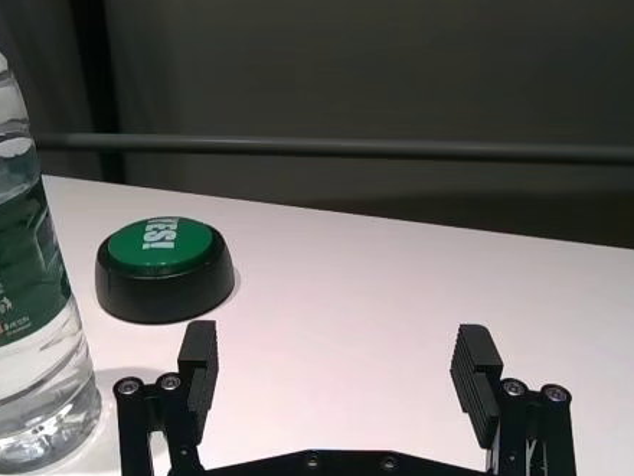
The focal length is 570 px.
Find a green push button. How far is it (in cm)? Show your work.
Location: (164, 261)
Edge pixels: (95, 270), (234, 270)
Size in pixels = 234 − 95 = 139 px
True size ≈ 8.3 cm
Depth = focal length × true size / size in pixels = 570 × 8.3 / 139 = 34.0 cm
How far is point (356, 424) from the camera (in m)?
0.28
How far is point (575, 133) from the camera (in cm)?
84.6
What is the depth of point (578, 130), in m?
0.84
